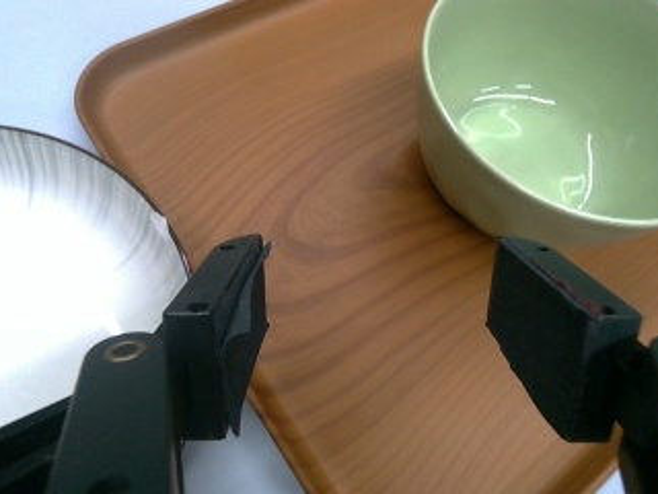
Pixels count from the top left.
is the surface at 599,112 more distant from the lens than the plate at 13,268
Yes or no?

Yes.

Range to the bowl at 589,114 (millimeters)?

209 mm.

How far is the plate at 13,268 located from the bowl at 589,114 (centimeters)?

25.7 cm.

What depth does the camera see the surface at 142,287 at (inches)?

6.6 in.

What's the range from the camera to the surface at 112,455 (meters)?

0.050 m.

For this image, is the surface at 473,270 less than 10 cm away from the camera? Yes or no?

No.

